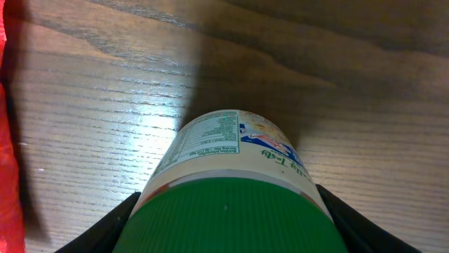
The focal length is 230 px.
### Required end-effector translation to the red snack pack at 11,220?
left: 5 in, down: 1 in and forward: 1 in

